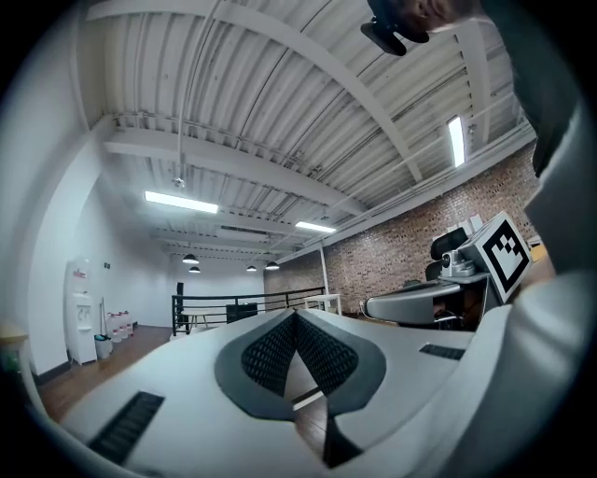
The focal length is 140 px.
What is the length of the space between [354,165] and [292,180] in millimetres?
1252

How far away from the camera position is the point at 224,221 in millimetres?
3320

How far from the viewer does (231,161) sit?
1.703 m

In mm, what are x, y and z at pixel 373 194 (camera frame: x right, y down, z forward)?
(2044, -1057, 3345)

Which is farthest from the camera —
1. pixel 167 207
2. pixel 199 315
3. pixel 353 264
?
pixel 353 264

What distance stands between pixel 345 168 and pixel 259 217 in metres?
2.614

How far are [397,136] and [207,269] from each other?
7193 millimetres

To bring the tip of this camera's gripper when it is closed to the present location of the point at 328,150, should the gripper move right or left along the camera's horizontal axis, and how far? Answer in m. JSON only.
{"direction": "right", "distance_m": 0.529}

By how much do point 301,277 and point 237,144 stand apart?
5.301 meters

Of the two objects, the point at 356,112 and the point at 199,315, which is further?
the point at 199,315

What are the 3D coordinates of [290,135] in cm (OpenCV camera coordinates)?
(-7.8, -141.9, 176.5)

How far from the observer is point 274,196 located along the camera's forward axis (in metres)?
3.074

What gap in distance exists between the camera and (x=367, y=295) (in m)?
3.562

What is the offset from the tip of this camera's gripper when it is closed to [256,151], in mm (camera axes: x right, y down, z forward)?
(-624, -1335, 1825)

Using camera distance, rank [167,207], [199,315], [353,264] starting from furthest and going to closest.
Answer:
[353,264]
[167,207]
[199,315]

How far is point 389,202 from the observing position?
2.927 metres

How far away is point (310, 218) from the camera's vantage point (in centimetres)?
432.8

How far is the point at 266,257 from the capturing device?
6179 millimetres

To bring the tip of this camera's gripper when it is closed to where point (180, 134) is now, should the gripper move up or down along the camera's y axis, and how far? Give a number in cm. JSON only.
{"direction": "up", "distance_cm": 111.6}

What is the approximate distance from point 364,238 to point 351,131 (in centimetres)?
303.3

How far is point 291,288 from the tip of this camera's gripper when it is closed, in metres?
6.512

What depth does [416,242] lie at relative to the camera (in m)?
2.734

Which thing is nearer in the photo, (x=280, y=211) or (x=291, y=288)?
(x=280, y=211)

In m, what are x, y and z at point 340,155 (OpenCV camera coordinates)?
(0.771, -1.362, 2.158)

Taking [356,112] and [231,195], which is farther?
[231,195]

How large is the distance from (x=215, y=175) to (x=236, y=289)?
5.092 m

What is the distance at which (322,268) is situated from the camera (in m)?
5.021
